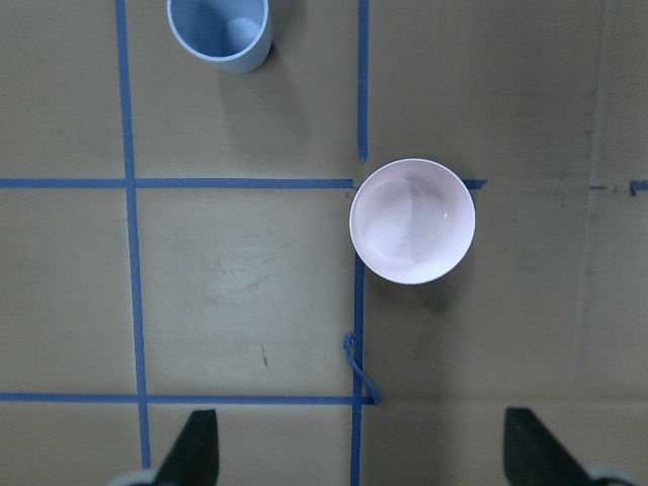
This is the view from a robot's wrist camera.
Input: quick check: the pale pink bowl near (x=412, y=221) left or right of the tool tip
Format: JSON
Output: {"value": "right"}
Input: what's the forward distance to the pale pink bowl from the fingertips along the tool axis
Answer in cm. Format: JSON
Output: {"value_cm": 33.3}
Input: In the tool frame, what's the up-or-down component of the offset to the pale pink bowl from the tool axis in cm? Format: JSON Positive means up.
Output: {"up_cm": 4.7}
